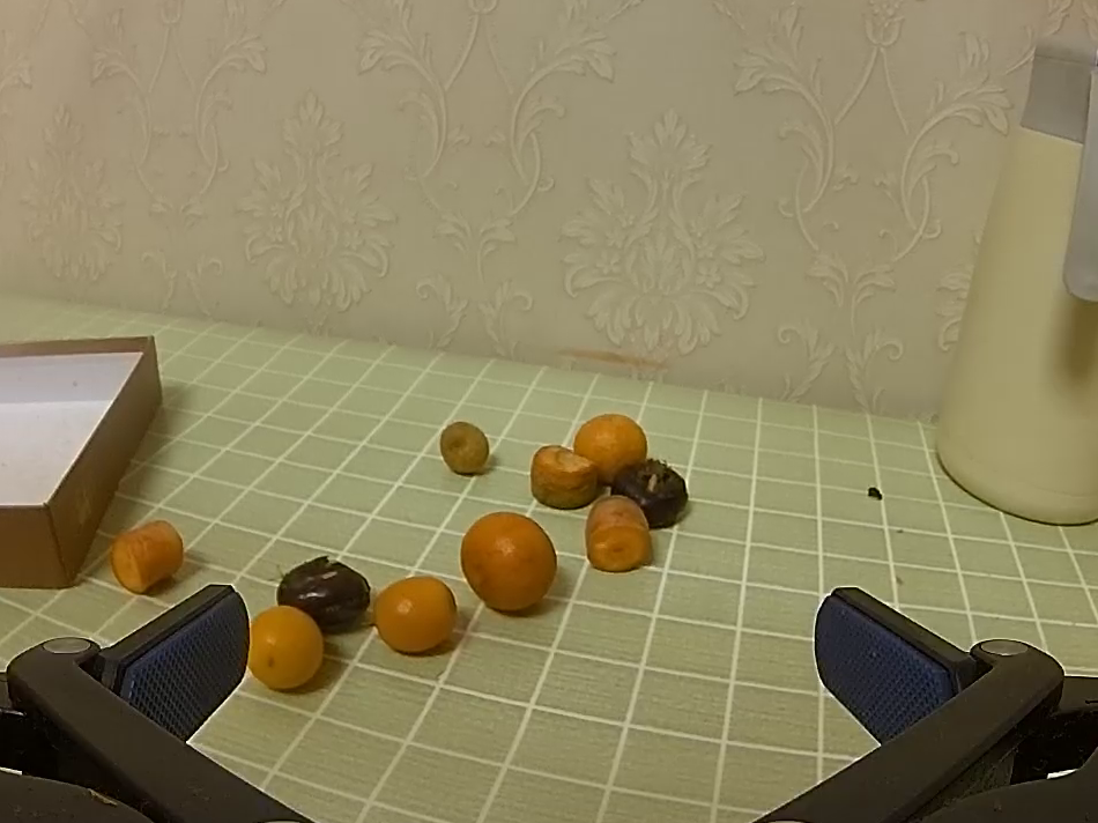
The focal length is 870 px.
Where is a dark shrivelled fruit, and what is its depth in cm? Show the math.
Location: (325, 591)
Edge pixels: (289, 570), (367, 617)
Size in pixels = √((367 − 289)² + (617 − 570)²) = 91 px
Actual size ≈ 3.9 cm
Depth = focal length × actual size / size in pixels = 870 × 3.9 / 91 = 37.3 cm
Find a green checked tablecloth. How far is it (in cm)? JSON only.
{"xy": [652, 721], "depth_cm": 31.5}
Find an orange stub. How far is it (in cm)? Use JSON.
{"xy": [146, 554], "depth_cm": 36.1}
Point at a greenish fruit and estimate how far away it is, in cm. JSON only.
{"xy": [464, 447], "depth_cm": 47.2}
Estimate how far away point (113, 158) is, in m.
0.673
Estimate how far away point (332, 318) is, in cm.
67.6
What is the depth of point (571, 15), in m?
0.541
